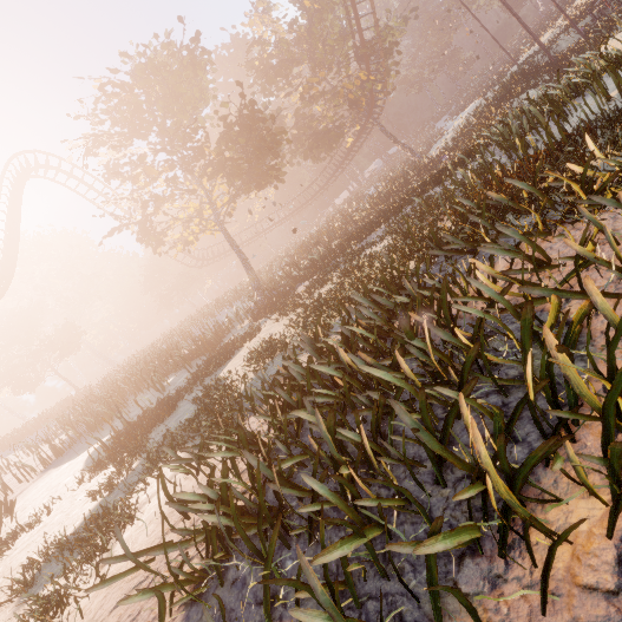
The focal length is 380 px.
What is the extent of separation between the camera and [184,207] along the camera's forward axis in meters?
24.1

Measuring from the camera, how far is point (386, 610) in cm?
229

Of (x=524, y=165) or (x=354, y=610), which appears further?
(x=524, y=165)

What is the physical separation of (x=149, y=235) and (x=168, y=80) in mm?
8191

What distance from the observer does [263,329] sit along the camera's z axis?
603 inches

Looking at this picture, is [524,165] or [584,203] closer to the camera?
[584,203]

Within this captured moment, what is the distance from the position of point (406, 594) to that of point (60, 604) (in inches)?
224

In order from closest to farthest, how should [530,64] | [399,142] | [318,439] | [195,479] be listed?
1. [318,439]
2. [195,479]
3. [530,64]
4. [399,142]

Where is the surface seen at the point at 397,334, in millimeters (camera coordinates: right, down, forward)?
(834, 219, 3617)

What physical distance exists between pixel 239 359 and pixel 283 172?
54.3 ft

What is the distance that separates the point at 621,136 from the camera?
235 inches

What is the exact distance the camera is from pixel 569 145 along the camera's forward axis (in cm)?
706

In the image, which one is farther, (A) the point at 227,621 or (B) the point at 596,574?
(A) the point at 227,621

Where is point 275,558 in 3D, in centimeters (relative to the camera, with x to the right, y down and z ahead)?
(-30, 216, 342)

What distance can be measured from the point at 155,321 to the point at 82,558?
3149 inches

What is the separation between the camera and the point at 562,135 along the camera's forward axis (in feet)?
23.4

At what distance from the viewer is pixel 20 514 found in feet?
42.2

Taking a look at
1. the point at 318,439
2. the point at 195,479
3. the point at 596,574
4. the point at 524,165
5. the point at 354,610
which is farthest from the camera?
the point at 524,165

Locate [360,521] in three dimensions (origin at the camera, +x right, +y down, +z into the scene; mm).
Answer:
(371, 1541, 2845)

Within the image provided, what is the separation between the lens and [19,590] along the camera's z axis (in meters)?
7.30

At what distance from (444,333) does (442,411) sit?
28.2 inches

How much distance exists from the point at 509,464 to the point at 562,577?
1.74 feet

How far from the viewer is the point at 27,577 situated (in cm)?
784
